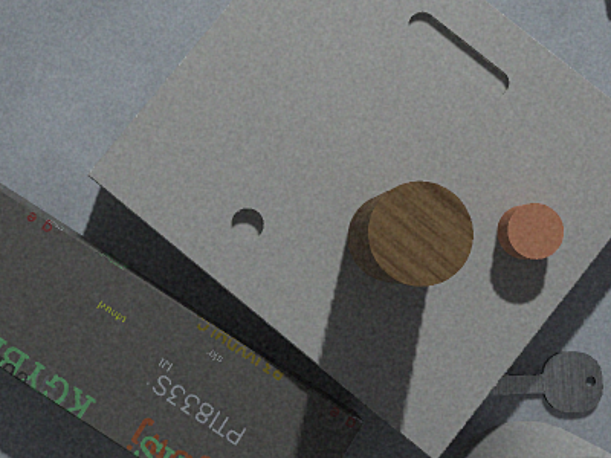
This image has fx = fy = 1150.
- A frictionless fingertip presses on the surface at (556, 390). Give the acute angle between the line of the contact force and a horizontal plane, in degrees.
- Approx. 90 deg
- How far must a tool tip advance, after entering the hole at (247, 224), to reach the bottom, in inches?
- Approx. 0.2 in
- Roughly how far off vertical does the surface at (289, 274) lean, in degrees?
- Approx. 90 deg
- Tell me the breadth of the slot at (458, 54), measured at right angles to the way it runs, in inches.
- Approx. 0.4 in
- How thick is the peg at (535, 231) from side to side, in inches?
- Approx. 0.8 in
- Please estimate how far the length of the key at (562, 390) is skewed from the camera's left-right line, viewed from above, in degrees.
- Approx. 2 deg
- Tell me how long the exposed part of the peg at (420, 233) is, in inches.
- Approx. 2.6 in
